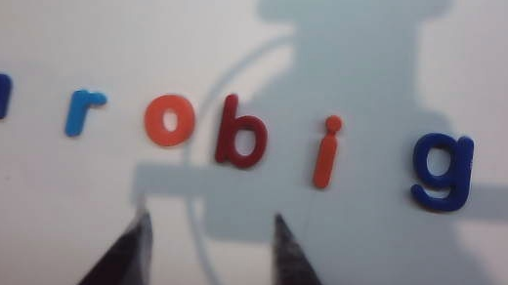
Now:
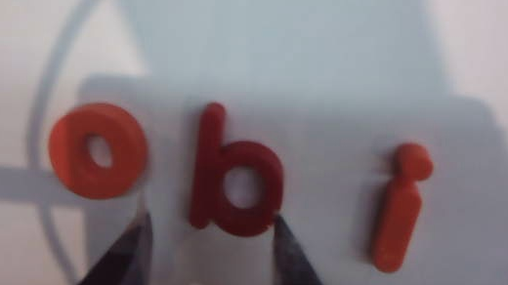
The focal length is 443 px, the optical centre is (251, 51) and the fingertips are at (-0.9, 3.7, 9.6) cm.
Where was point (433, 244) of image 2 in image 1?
[346, 175]
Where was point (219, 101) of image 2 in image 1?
[235, 93]
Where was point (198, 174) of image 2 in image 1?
[221, 132]
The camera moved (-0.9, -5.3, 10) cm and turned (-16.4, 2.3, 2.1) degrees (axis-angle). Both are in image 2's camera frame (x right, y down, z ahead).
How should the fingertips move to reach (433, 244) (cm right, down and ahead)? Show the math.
In image 1: (346, 175)
Lens distortion: small
With the camera's turn undone = (346, 175) rotated by (16.4, -2.3, -2.1) degrees = (326, 42)
Disparity in y = 42 − 244 = -202 px
Pixels from centre = 42 − 51 = -9 px
Depth = (focal length × move down − pixels from centre × move ahead) ÷ disparity = (443 × (-5.3) − (-9) × 10) ÷ (-202) = (-2347.9 − (-90)) ÷ (-202) = -2257.9 ÷ (-202) = 11.2 cm
Right of the camera = (x − centre x) × depth ÷ focal length = (433 − 251) × 11.2 ÷ 443 = 4.6 cm
Down from the camera = (y − centre y) × depth ÷ focal length = (244 − 51) × 11.2 ÷ 443 = 4.9 cm
Offset = (right, down, depth) − fingertips = (4.6, 4.9, 11.2) − (-0.9, 3.7, 9.6) = (5.5, 1.2, 1.6) cm
Is that point where the fingertips would close? no
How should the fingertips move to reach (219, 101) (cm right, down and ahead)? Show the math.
In image 1: (235, 93)
Lens distortion: small
With the camera's turn undone = (235, 93) rotated by (16.4, -2.3, -2.1) degrees = (216, -34)
Disparity in y = -34 − 101 = -135 px
Pixels from centre = -34 − 51 = -85 px
Depth = (focal length × move down − pixels from centre × move ahead) ÷ disparity = (443 × (-5.3) − (-85) × 10) ÷ (-135) = (-2347.9 − (-850)) ÷ (-135) = -1497.9 ÷ (-135) = 11.1 cm
Right of the camera = (x − centre x) × depth ÷ focal length = (219 − 251) × 11.1 ÷ 443 = -0.8 cm
Down from the camera = (y − centre y) × depth ÷ focal length = (101 − 51) × 11.1 ÷ 443 = 1.3 cm
Offset = (right, down, depth) − fingertips = (-0.8, 1.3, 11.1) − (-0.9, 3.7, 9.6) = (0.1, -2.4, 1.5) cm
Is that point where the fingertips would close? no
